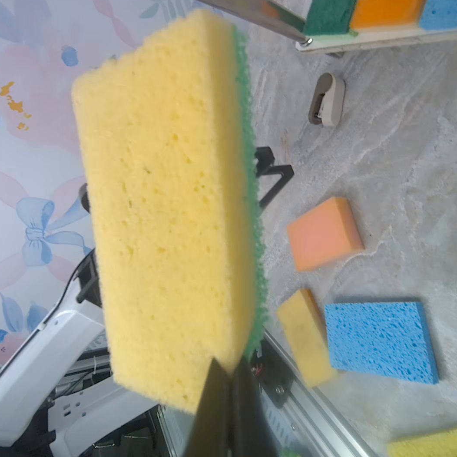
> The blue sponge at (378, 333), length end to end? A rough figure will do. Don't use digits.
five inches
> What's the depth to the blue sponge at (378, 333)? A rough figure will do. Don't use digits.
thirteen inches
